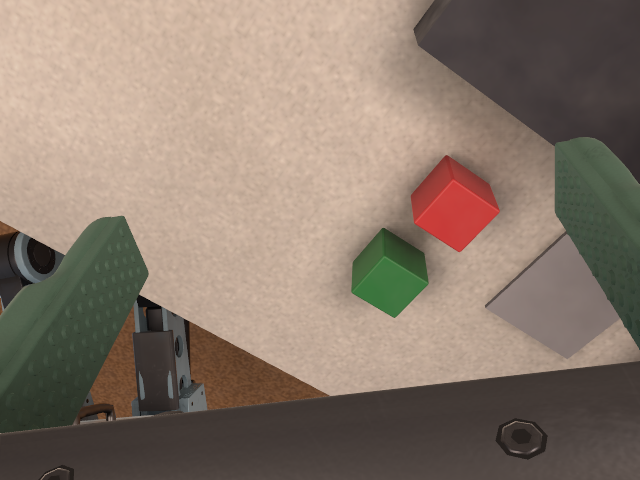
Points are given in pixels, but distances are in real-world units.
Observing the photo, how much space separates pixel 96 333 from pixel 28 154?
39.7cm

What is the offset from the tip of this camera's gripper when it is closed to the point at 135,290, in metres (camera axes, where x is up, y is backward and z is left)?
(-0.021, -0.003, 0.053)

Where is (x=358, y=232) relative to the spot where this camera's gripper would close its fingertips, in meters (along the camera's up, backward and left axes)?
(-0.001, -0.334, -0.028)

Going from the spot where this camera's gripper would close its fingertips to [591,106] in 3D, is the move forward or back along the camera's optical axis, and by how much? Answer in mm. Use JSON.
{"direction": "forward", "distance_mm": 219}

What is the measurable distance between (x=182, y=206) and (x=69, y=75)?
0.428 ft

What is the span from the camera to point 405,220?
0.478 metres

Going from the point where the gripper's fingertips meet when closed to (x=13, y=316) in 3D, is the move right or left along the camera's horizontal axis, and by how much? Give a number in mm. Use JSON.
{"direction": "left", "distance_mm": 68}

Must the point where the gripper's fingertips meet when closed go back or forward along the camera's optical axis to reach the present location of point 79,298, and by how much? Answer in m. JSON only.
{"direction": "back", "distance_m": 0.024}

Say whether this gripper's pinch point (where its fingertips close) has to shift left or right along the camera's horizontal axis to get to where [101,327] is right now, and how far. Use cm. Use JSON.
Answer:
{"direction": "left", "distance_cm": 5.5}

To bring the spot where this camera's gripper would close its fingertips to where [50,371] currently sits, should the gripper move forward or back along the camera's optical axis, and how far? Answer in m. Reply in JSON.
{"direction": "back", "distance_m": 0.038}

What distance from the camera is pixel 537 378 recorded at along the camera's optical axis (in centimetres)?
6.3

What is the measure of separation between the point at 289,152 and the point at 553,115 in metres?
0.192

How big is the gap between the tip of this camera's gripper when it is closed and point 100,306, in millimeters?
62

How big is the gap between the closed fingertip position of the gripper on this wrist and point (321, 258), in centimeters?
35.2

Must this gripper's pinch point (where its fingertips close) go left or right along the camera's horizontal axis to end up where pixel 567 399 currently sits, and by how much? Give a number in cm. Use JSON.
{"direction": "right", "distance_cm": 2.2}

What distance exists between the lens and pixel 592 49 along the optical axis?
13.89 inches

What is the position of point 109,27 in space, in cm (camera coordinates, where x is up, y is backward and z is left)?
(15.1, -41.2, 15.0)

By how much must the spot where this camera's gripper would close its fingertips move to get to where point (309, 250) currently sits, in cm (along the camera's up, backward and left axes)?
(-1.6, -34.8, 1.3)

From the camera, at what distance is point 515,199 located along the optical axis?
0.460 m

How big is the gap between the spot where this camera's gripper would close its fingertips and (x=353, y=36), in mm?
285
